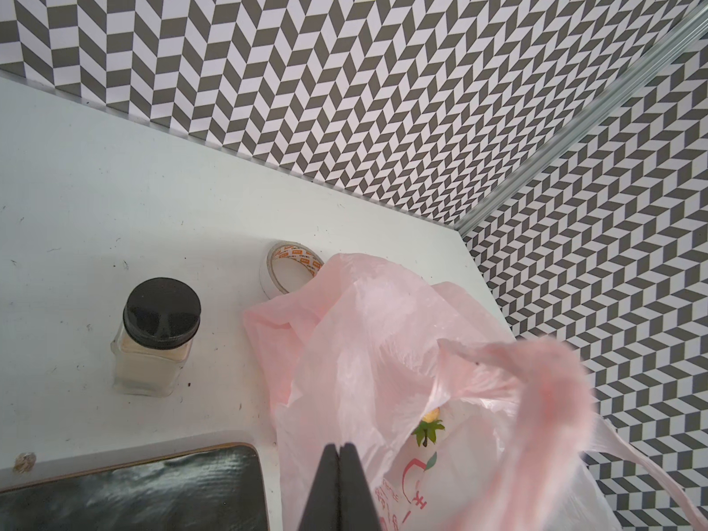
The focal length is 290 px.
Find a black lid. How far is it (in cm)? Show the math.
Position in the image: (162, 310)
Edge pixels: (158, 348), (165, 278)
Apparent size = sqrt((165 - 158)^2 + (348 - 278)^2) = 70 px
Real size: about 4.3 cm
Depth = focal length * real size / apparent size = 290 * 4.3 / 70 = 17.8 cm
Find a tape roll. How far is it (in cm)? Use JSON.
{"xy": [286, 249], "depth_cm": 40.4}
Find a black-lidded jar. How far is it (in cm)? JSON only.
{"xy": [150, 345], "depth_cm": 18.5}
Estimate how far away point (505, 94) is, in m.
0.53
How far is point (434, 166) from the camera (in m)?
0.62
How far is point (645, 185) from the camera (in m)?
0.55
